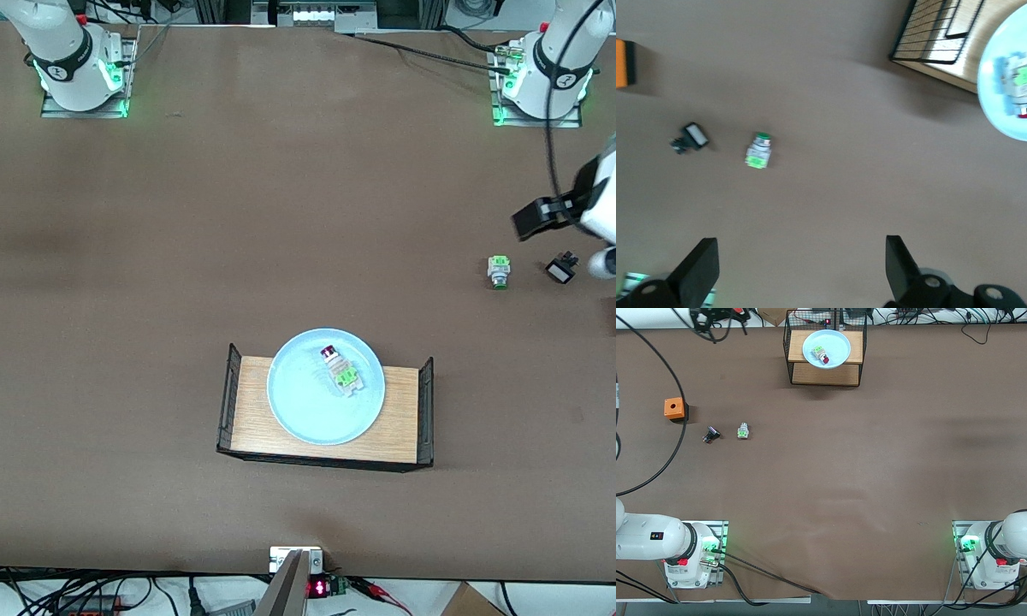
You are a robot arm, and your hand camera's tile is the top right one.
Would you say the red capped bottle at [1022, 88] is less than 0.27 m from the gripper's fingertips? Write 1 for yes and 0 for no.
0
